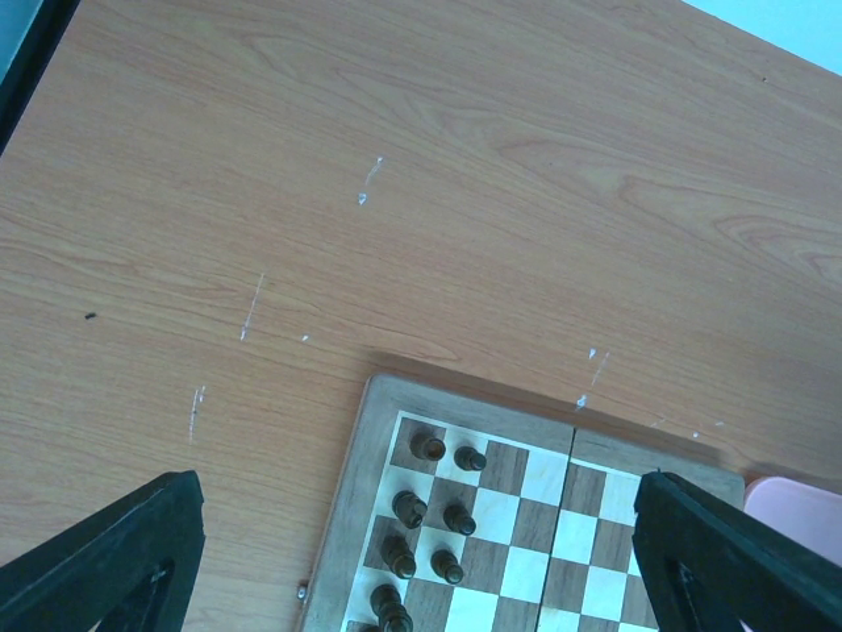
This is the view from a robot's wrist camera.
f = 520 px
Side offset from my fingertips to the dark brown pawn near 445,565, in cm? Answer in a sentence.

Lining my fingers up with the dark brown pawn near 445,565 takes a sideways move of 1.6 cm right.

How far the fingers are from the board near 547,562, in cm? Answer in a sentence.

Right now, the board near 547,562 is 28.0 cm from the gripper tips.

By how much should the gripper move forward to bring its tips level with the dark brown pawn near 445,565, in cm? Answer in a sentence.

For the fingertips to be even with the dark brown pawn near 445,565, the arm must advance 14.4 cm.

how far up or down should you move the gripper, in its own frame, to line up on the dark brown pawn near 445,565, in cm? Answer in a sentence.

Relative to where the jaws point in the wrist view, the dark brown pawn near 445,565 is 19.0 cm down.

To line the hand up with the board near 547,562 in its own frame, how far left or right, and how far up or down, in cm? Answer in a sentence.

In gripper coordinates, pointing the fingers straight at the board near 547,562 calls for a shift of 8.4 cm right and 21.2 cm down.

